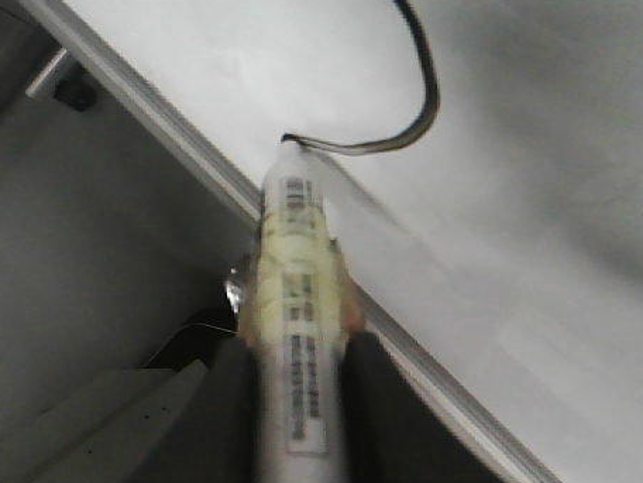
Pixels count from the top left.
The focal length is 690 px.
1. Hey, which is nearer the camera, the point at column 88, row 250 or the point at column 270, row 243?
point at column 270, row 243
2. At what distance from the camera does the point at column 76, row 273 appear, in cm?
120.0
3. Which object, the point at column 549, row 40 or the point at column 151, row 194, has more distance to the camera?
point at column 151, row 194
